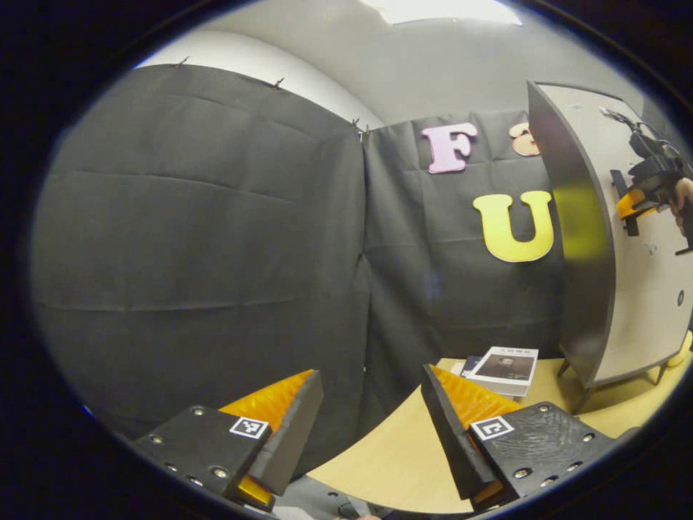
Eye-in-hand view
distance from camera to the book seen at 506,368?
18 in
Is point 392,395 less than 30 in away from where the picture was taken?
No
Which of the two, point 409,331 or point 502,350, is further from the camera?
Point 409,331
I'd like to know the distance between the book seen at 506,368 and point 502,350.
6 in
Which has the lower depth value, point 359,435 or point 232,410?
Point 232,410
please estimate depth for point 299,169
34 in
